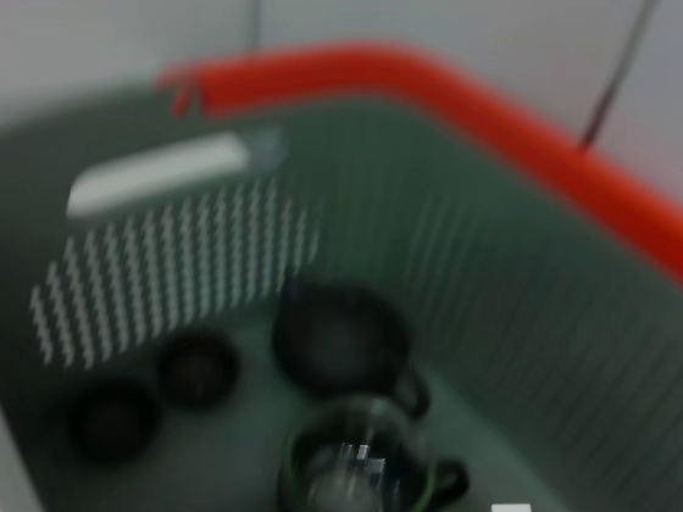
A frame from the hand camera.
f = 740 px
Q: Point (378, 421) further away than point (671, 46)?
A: yes
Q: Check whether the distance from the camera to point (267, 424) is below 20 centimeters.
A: no
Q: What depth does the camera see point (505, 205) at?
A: approximately 35.6 centimeters
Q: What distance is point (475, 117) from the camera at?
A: approximately 35.4 centimeters
